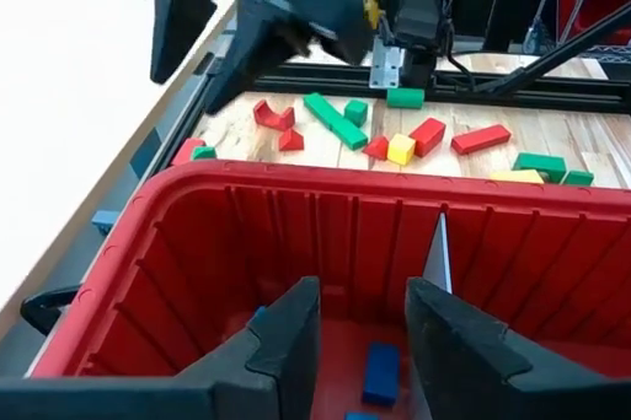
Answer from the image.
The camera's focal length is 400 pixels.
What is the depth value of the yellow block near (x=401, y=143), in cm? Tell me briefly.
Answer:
About 58.2 cm.
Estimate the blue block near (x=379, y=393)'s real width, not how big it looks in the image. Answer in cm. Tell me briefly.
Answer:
Roughly 3.0 cm.
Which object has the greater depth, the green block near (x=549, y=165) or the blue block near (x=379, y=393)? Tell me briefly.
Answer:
The more distant is the green block.
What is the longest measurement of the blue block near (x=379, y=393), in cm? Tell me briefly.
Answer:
I'd say 5.5 cm.
